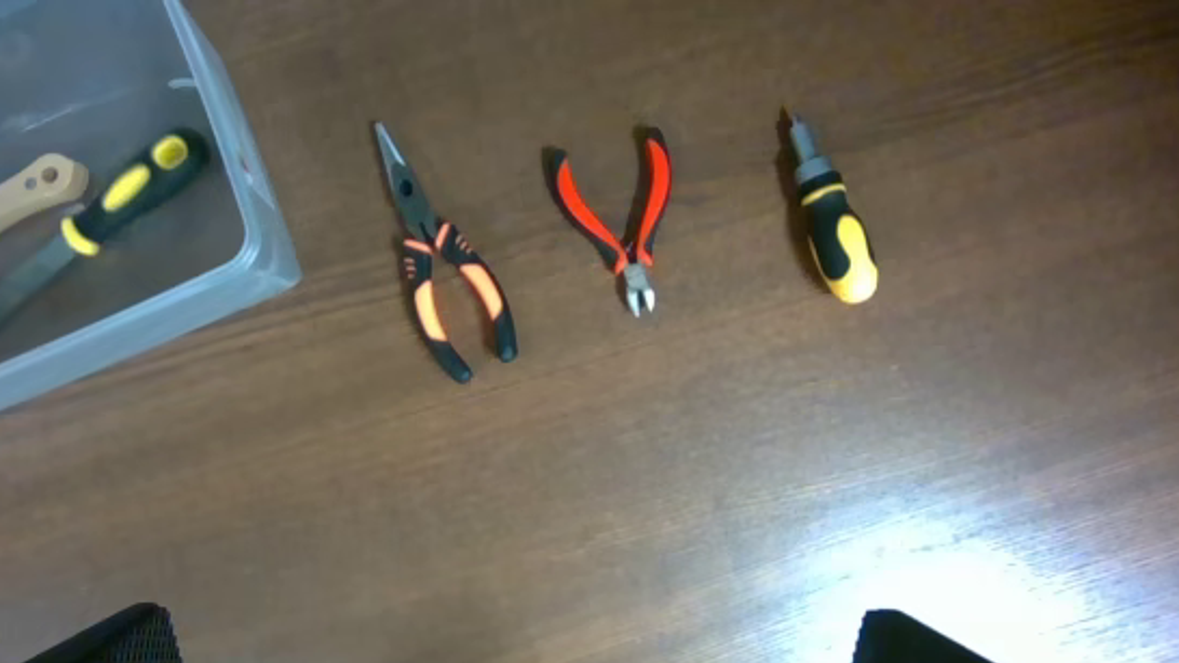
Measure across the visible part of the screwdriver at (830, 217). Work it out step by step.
True size ≈ 11.9 cm
Endpoints: (796, 114), (858, 301)
Size in pixels = √((858 − 796)² + (301 − 114)²) = 197 px
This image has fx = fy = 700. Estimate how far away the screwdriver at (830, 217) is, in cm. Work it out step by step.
Distance = focal length × true size ÷ size in pixels = 700 × 11.9 ÷ 197 = 42.3 cm
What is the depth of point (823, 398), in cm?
42.1
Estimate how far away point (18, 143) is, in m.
0.448
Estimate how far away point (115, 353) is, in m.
0.411
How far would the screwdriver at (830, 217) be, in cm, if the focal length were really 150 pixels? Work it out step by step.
Distance = focal length × true size ÷ size in pixels = 150 × 11.9 ÷ 197 = 9.1 cm
